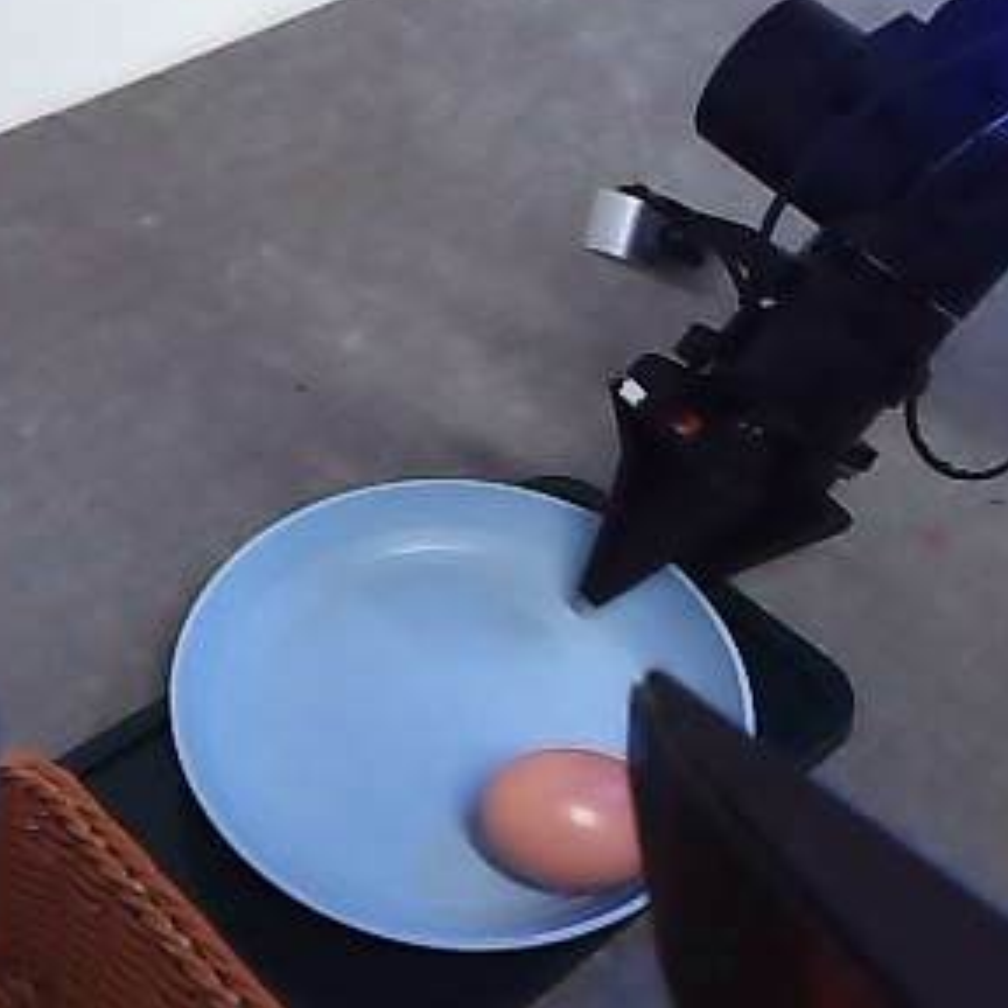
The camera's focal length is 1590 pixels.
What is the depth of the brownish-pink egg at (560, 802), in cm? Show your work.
Actual size ≈ 4.4 cm
Edge pixels: (560, 750), (560, 890)
Size in the image = 890 − 750 = 140 px
Distance from the camera = focal length × actual size ÷ size in the image = 1590 × 4.4 ÷ 140 = 50.0 cm
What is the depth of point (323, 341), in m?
0.771
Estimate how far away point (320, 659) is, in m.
0.606
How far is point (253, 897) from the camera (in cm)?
52.4
